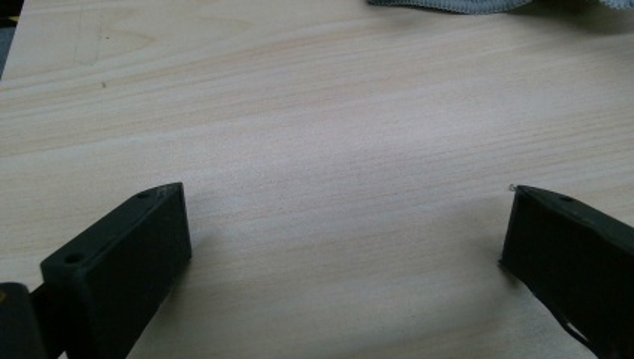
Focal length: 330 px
Camera distance of pixel (449, 308)? (Unit: inches)
I'd estimate 3.5 inches.
distance camera pixel (94, 199)
(Unit: inches)
The depth is 4.2 inches.
Which is closer to the camera if you compare pixel (189, 20) and pixel (464, 278)?
Pixel (464, 278) is nearer.
Quick one: depth of pixel (555, 145)? (Unit: inches)
It's 4.5 inches away.
